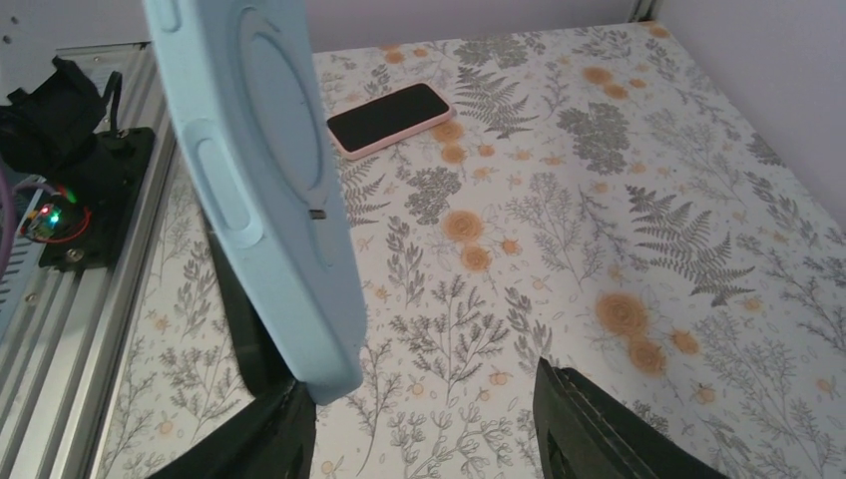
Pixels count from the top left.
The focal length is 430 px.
The gripper's vertical error to the light-blue case at (230, 44), expressed in its own frame, is 7.1 centimeters up.
The lateral offset of the light-blue case at (230, 44) from the gripper fingertips is 4.6 centimeters to the left.
The gap between the jaw tips and the pink phone case at (353, 155) is about 43.4 centimeters.
The forward offset of the light-blue case at (230, 44) from the gripper's fingertips along the gripper's axis is 3.2 centimeters.
